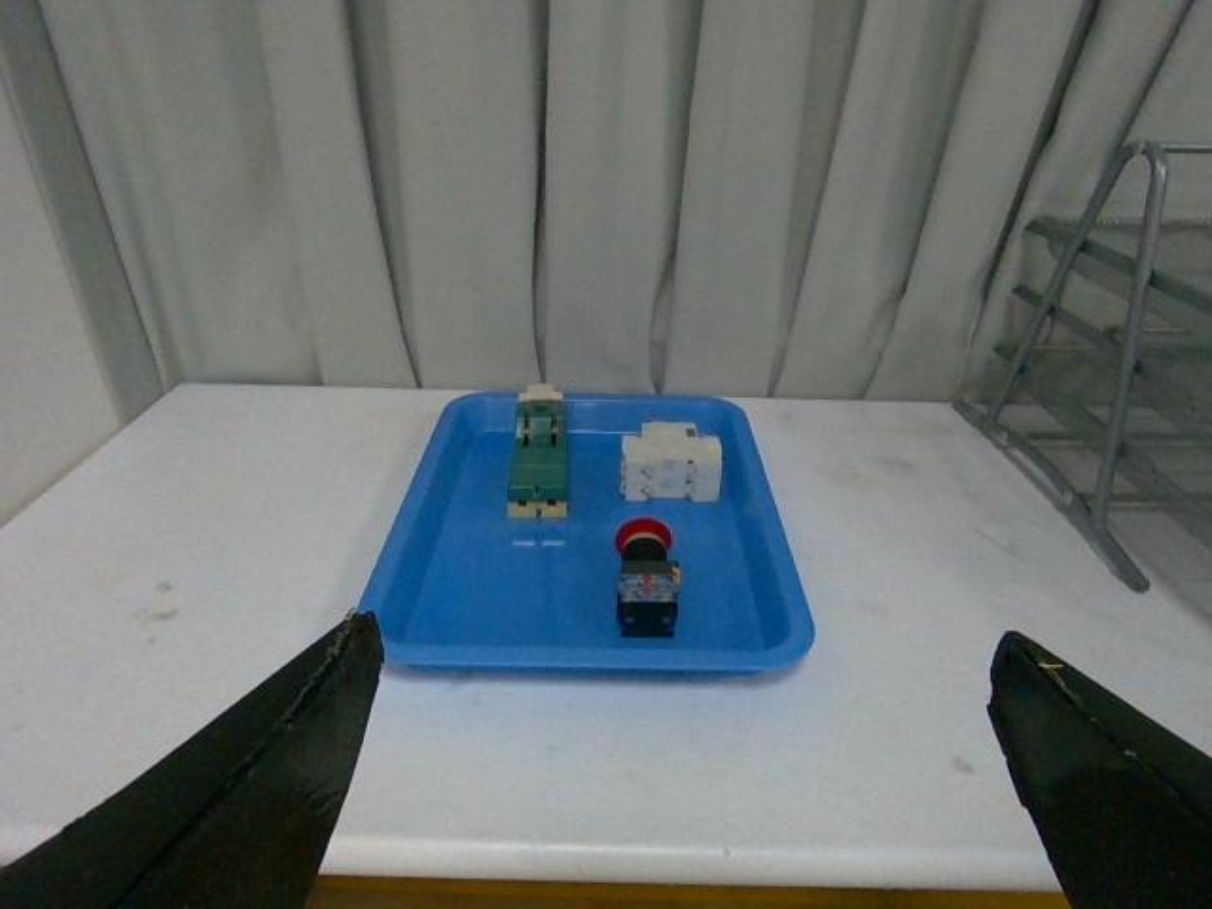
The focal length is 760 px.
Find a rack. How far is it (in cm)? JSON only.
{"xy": [1122, 392], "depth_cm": 48.6}
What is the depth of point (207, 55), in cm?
56.8
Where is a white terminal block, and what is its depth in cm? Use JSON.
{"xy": [671, 463], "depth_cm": 57.5}
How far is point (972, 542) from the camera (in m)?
0.551
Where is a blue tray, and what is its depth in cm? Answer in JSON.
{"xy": [474, 586], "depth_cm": 49.7}
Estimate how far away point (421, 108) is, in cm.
58.4
